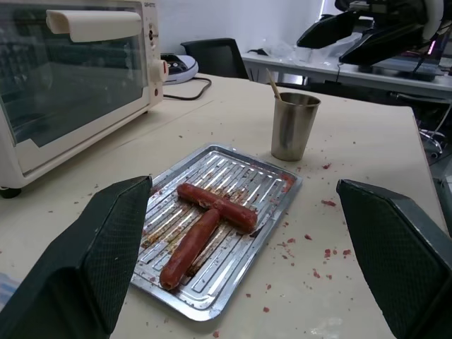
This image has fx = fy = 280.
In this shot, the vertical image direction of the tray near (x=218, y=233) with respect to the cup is down.
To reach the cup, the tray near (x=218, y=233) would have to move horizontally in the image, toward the right.
